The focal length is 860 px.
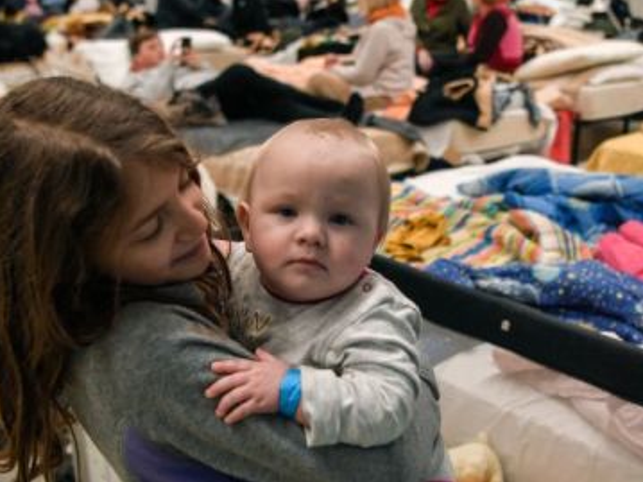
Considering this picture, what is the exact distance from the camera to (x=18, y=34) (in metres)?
5.71

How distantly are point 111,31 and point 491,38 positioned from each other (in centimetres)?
324

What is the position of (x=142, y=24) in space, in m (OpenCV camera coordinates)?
(-1.59, -1.93, 7.73)

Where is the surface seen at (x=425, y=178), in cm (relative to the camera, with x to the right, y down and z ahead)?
(45, -27, 366)

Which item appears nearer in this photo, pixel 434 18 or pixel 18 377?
pixel 18 377

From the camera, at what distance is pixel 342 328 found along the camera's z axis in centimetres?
98

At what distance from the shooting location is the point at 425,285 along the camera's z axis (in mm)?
1928

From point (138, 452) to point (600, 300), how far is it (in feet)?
5.63

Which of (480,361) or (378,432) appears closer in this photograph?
(378,432)

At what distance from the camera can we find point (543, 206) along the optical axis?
122 inches

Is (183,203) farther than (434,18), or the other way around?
(434,18)

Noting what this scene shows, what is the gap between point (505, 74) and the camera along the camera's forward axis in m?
6.24

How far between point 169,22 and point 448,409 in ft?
22.1

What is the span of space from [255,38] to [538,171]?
473 cm

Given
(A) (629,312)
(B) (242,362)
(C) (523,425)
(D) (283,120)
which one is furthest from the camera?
(D) (283,120)

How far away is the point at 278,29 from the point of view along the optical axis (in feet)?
27.7

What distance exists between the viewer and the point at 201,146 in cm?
390

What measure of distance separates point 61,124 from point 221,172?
2869 millimetres

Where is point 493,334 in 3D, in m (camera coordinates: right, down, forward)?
(0.37, 0.20, 1.83)

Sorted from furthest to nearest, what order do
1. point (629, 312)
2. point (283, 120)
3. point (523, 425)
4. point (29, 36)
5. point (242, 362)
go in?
1. point (29, 36)
2. point (283, 120)
3. point (629, 312)
4. point (523, 425)
5. point (242, 362)

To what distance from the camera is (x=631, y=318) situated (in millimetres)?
2306

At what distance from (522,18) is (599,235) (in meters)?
7.81

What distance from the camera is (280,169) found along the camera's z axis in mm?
1026
